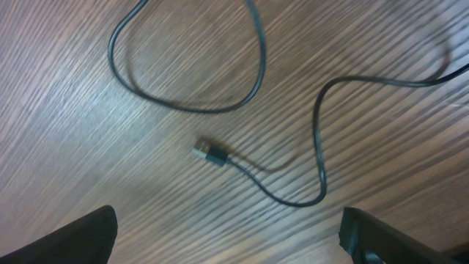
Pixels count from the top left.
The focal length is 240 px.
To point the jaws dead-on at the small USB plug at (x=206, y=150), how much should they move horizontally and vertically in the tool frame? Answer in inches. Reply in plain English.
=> Aligning the claw with the small USB plug at (x=206, y=150) in the end effector's frame takes 0.9 inches left and 1.0 inches down.
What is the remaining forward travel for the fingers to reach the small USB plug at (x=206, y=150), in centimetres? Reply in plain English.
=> The along-axis distance from the fingertips to the small USB plug at (x=206, y=150) works out to 9.9 centimetres.
